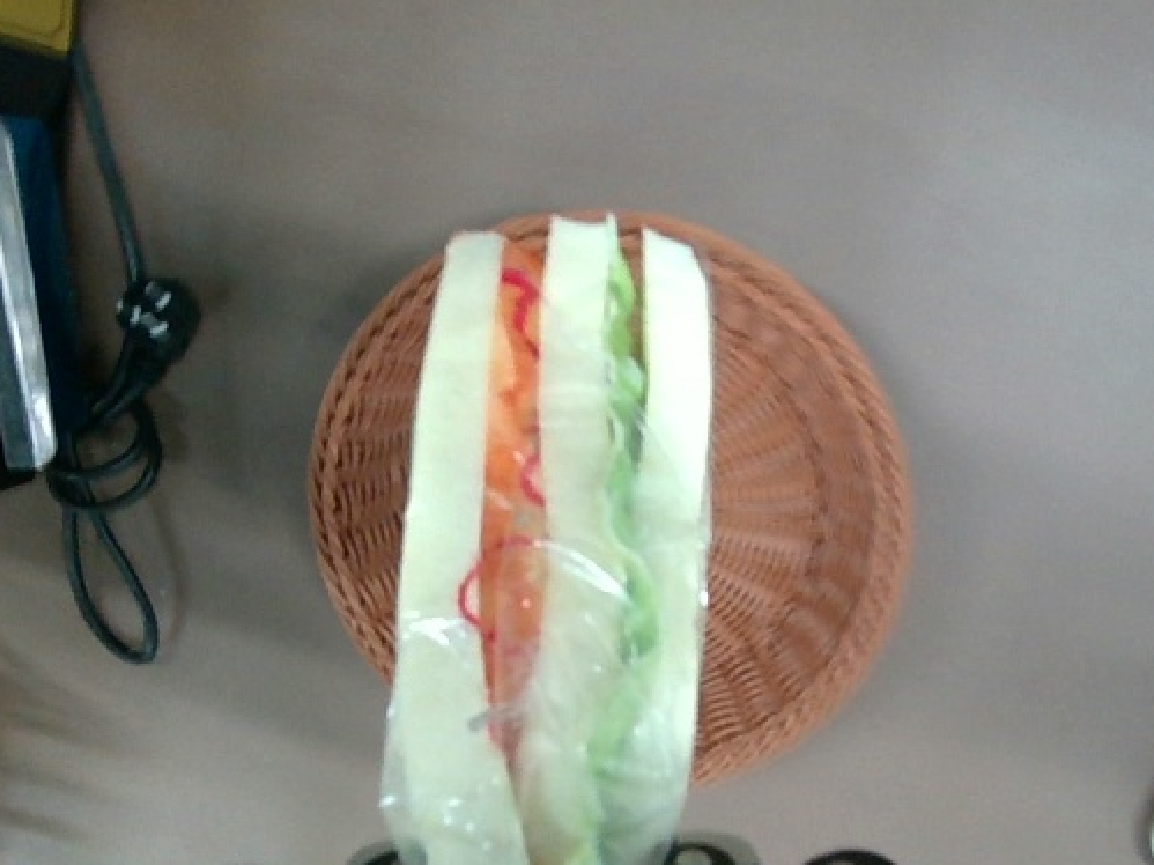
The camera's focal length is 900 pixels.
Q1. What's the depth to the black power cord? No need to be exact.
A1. roughly 46cm

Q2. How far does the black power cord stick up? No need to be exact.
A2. roughly 3cm

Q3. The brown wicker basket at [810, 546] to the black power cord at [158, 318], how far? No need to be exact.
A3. roughly 36cm

